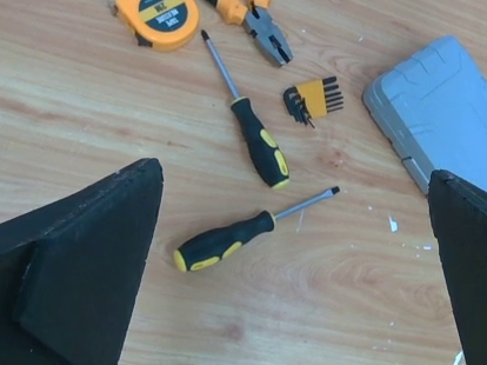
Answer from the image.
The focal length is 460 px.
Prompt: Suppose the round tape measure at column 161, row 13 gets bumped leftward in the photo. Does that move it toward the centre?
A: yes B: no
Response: B: no

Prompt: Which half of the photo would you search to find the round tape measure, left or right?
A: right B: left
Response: B: left

